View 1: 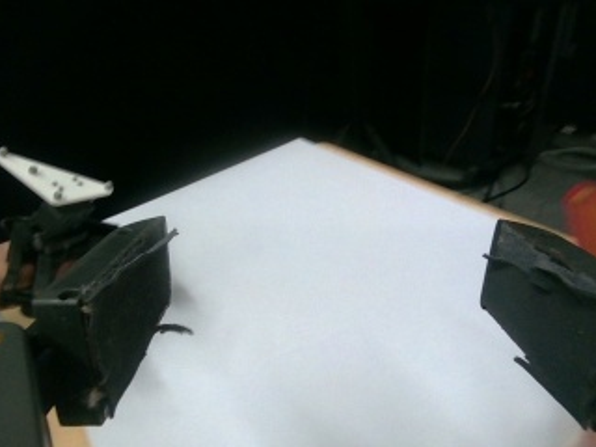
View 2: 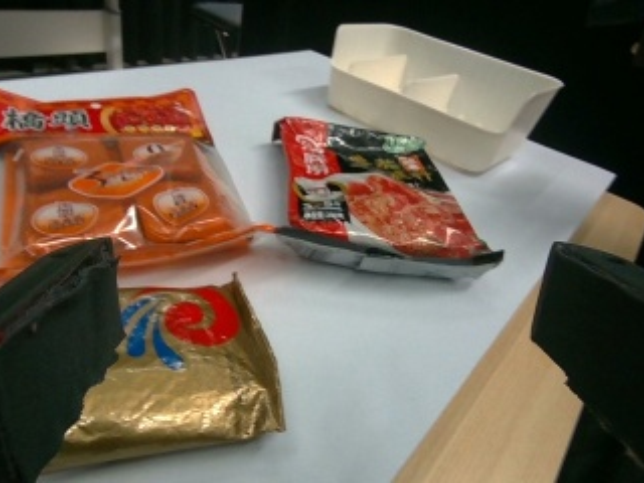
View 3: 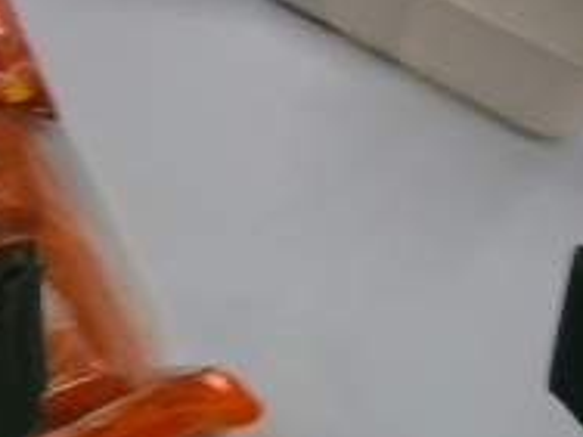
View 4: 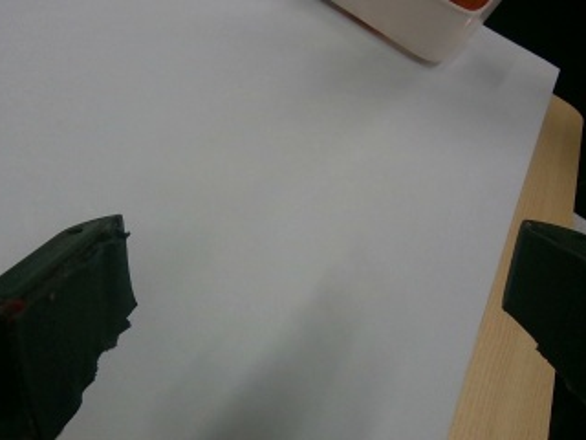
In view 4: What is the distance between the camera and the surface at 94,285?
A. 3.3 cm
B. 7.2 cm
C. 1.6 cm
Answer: B.
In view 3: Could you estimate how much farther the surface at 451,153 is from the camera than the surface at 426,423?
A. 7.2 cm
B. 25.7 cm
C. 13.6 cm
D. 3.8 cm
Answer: C.
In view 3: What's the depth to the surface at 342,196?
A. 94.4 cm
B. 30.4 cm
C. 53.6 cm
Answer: B.
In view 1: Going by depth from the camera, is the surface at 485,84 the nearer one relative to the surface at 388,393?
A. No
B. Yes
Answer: A.
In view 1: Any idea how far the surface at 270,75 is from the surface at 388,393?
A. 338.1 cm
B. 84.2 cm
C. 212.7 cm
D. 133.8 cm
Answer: D.
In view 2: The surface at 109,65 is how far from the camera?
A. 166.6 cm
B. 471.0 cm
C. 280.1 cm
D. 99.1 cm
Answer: A.
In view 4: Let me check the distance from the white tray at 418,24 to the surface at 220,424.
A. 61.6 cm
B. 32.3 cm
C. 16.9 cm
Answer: B.
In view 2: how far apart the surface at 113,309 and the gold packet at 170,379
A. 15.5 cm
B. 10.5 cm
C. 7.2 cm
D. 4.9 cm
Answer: B.
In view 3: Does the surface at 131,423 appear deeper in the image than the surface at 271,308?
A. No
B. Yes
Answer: A.
